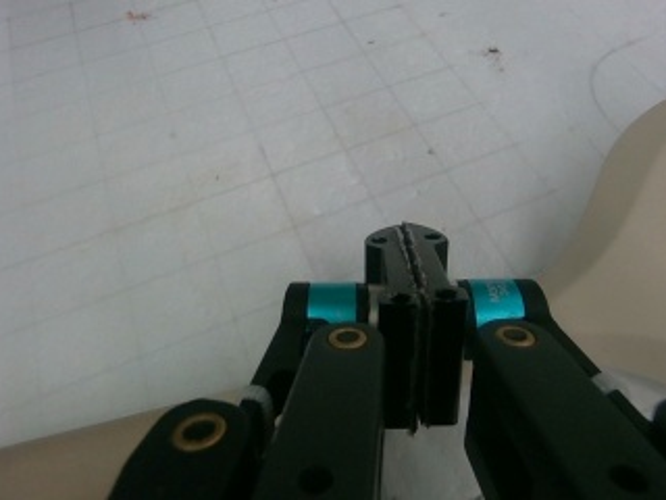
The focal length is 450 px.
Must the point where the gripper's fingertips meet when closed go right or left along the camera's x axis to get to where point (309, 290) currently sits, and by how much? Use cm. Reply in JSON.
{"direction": "left", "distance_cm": 1.9}

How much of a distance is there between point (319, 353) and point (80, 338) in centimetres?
8.0

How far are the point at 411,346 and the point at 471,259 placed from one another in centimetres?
5.1

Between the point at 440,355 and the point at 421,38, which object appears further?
the point at 421,38

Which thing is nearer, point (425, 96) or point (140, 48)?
point (425, 96)

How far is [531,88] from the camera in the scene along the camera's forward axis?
0.146 m

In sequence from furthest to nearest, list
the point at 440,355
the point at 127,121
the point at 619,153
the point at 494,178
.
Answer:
the point at 127,121 → the point at 494,178 → the point at 619,153 → the point at 440,355

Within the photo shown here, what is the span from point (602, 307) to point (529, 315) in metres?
0.028

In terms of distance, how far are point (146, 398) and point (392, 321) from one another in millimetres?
67

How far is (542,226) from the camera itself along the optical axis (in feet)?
0.394

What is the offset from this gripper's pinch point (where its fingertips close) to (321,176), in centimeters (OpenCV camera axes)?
(-1.8, -3.0, 2.3)

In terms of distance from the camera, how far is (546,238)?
0.387 feet

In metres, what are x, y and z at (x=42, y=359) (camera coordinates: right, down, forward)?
(-0.071, 0.027, 0.114)

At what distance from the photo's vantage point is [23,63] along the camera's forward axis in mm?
173

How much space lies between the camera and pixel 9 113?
0.160m

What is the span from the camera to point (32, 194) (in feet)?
0.462

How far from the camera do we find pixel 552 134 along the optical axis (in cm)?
13.6

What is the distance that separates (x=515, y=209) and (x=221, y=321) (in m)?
0.084

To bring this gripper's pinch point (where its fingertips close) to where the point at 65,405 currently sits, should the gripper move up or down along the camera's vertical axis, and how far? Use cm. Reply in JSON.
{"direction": "down", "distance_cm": 2.8}

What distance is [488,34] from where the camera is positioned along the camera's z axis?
0.531 feet

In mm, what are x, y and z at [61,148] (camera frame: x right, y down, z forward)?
(-88, -33, 150)

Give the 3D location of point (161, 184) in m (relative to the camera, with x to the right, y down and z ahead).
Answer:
(-0.052, -0.020, 0.139)

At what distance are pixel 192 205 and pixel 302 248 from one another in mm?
37

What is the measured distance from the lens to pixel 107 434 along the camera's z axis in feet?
0.312

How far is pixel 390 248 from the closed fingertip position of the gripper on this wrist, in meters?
0.027

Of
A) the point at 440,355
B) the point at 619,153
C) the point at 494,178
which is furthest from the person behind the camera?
the point at 494,178

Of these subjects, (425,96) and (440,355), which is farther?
(425,96)
